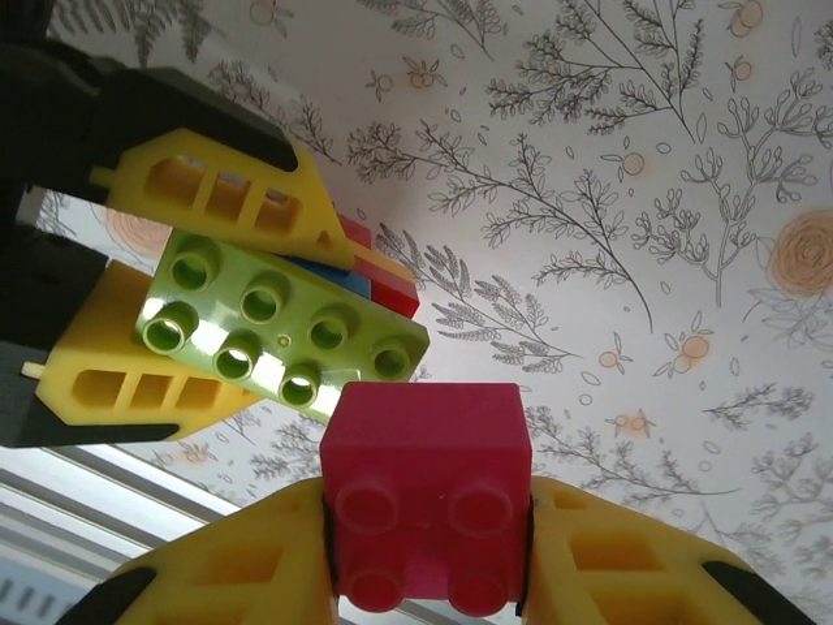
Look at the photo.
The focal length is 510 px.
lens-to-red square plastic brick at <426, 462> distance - 7 cm
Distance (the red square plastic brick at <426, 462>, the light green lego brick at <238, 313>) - 6 cm
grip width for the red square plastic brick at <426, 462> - 3 cm
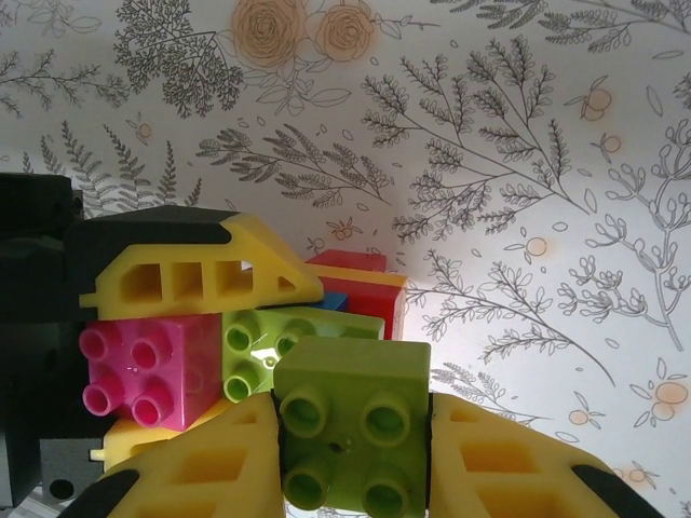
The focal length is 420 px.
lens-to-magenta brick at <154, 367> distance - 11 cm
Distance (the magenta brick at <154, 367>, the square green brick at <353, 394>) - 6 cm
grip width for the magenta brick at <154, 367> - 3 cm
